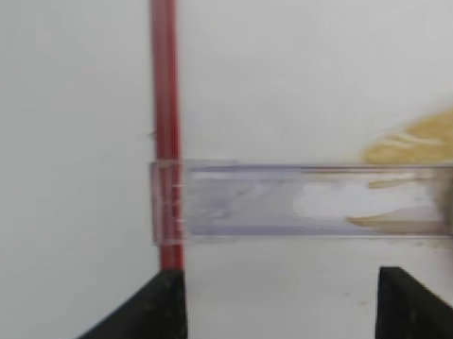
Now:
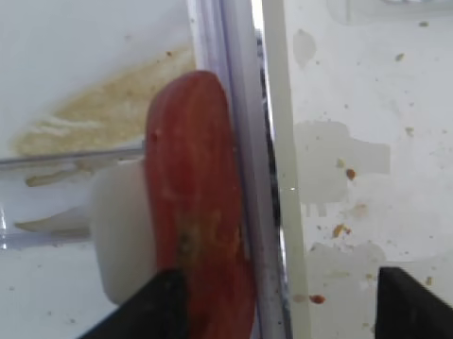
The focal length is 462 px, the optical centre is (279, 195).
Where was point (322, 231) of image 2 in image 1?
out of view
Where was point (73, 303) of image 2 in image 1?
[374, 289]
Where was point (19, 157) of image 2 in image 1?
[364, 163]
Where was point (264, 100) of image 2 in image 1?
out of view
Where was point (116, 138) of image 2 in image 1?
[451, 155]
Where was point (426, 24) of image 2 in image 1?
out of view
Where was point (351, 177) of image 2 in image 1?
out of view
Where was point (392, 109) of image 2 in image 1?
out of view
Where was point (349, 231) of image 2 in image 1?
out of view
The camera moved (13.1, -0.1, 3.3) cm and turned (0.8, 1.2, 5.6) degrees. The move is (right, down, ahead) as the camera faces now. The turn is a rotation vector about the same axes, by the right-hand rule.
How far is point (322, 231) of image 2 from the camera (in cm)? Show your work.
In image 1: out of view, so can't triangulate
Depth by eye ~ 18.5 cm
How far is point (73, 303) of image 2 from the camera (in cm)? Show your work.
In image 1: (374, 289)
Lens distortion: small
Corrected for the turn = (374, 289) rotated by (-0.8, -1.2, -5.6) degrees = (373, 286)
Parallax in x = 373 - 73 = 300 px
Pixels from centre = 373 - 279 = 94 px
Depth = (focal length * move right - pixels from centre * move ahead) / parallax = (462 * 13.1 - 94 * 3.3) / 300 = (6052.2 - 310.2) / 300 = 5742 / 300 = 19.1 cm
